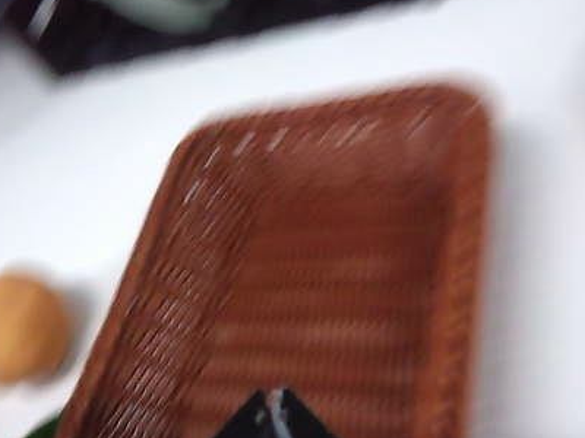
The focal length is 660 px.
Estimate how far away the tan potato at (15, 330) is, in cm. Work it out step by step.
True span: about 6.8 cm
Edge pixels: (3, 273), (26, 377)
Span in pixels = sqrt((26 - 3)^2 + (377 - 273)^2) = 107 px
Depth = focal length * true span / span in pixels = 660 * 6.8 / 107 = 41.9 cm
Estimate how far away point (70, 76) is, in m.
0.677
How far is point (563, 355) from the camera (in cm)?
30.8
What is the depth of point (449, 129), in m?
0.356
